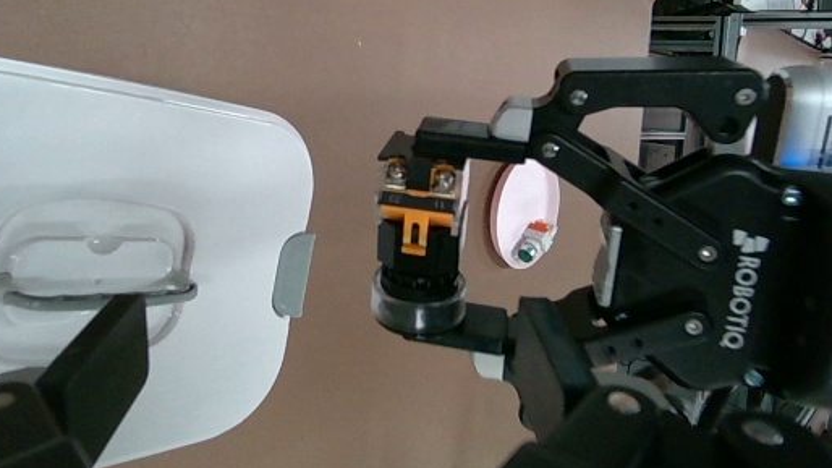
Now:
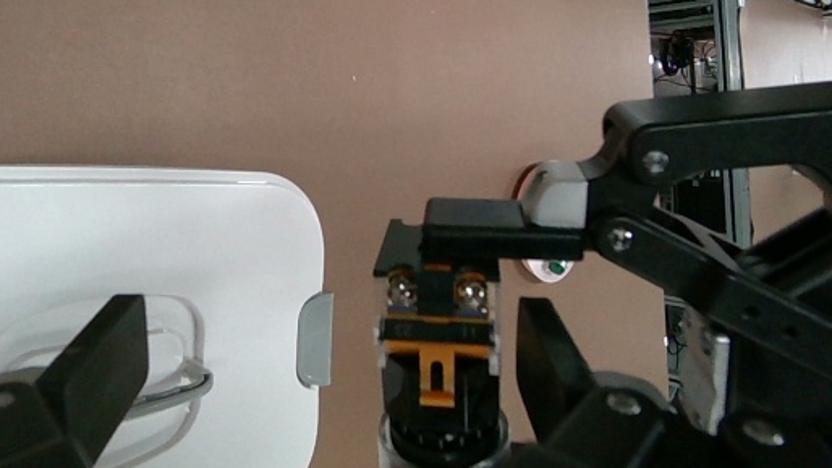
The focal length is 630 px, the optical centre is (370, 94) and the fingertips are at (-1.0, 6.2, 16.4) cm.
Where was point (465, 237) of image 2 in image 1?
[445, 140]
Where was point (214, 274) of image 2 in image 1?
[208, 196]
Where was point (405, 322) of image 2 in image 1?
[397, 194]
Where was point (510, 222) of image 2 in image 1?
[478, 134]
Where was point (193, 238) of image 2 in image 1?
[193, 160]
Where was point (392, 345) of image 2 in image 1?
[386, 209]
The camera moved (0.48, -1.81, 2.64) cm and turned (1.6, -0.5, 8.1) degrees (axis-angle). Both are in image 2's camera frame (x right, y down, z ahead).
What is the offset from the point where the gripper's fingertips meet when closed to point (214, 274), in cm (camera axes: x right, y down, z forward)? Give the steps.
In image 1: (208, 196)
Lens distortion: small
Without the rotation = (208, 196) rotated by (-1.6, 0.5, -8.1) degrees = (230, 235)
Disparity in y = 235 - 274 = -39 px
Pixels from centre = 235 - 94 = 141 px
Depth = (focal length * move down - pixels from centre * move ahead) / disparity = (630 * (-1.81) - 141 * 2.64) / (-39) = (-1140.3 - 372.24) / (-39) = -1512.54 / (-39) = 38.8 cm
Right of the camera = (x - centre x) * depth / focal length = (214 - 370) * 38.8 / 630 = -9.6 cm
Down from the camera = (y - centre y) * depth / focal length = (274 - 94) * 38.8 / 630 = 11.1 cm
From the fingertips = (right, down, depth) - fingertips = (-9.6, 11.1, 38.8) - (-1.0, 6.2, 16.4) = (-8.6, 4.9, 22.4) cm
Between the fingers? no
